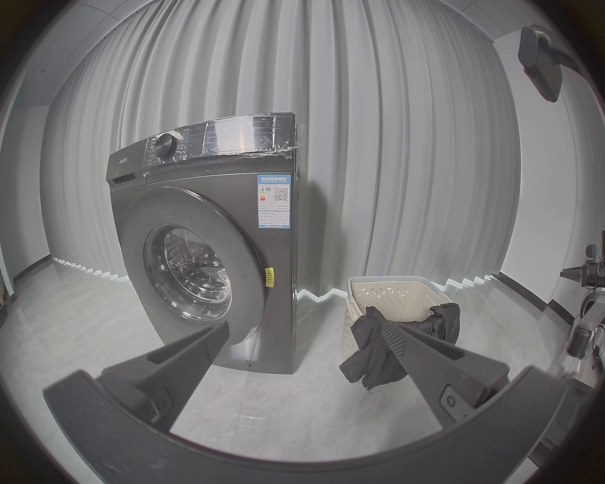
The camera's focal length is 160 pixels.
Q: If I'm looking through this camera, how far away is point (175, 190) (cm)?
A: 28.1 cm
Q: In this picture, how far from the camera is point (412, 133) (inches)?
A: 30.6 in
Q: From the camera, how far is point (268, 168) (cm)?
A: 30.5 cm
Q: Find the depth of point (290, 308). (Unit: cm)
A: 42.1 cm
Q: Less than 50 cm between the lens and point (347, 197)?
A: no
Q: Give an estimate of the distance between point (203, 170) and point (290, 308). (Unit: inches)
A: 15.5 in
